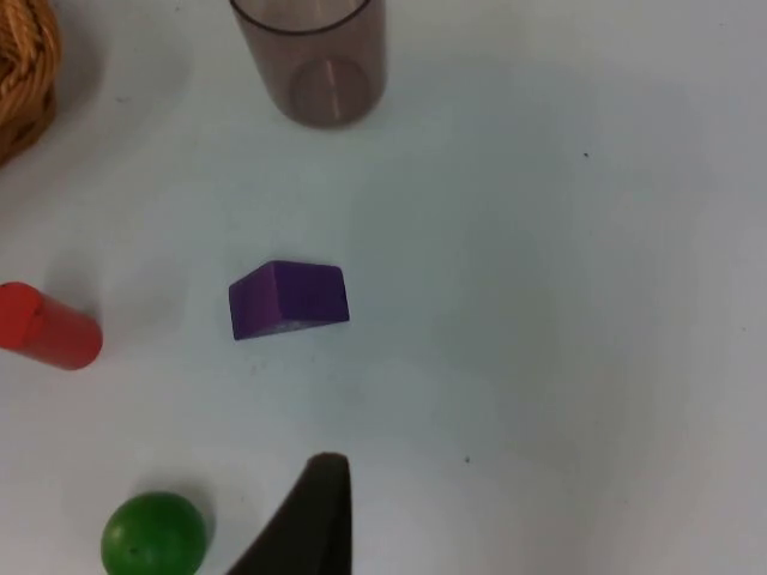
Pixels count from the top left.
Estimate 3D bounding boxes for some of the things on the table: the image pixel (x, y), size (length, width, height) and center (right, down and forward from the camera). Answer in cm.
purple block: [279, 296]; [5.7, 3.2, 3.2]; [-4.7, 0.7, 35.2] cm

